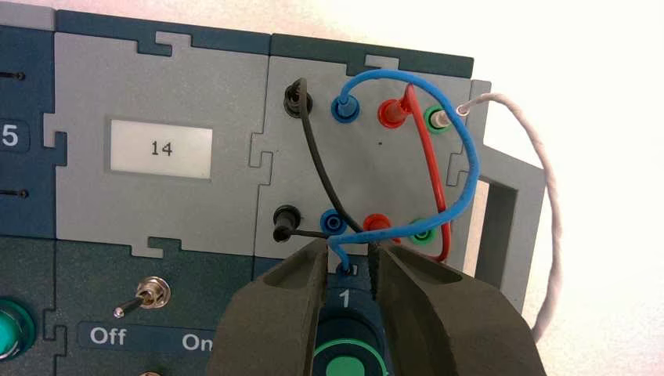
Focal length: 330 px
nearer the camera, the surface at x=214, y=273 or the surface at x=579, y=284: the surface at x=214, y=273
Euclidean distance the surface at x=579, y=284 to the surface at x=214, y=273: 0.23 metres
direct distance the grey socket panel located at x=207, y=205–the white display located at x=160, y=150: 0.04 metres
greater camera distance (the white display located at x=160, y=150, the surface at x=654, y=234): the surface at x=654, y=234
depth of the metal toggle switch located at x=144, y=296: 0.17 metres
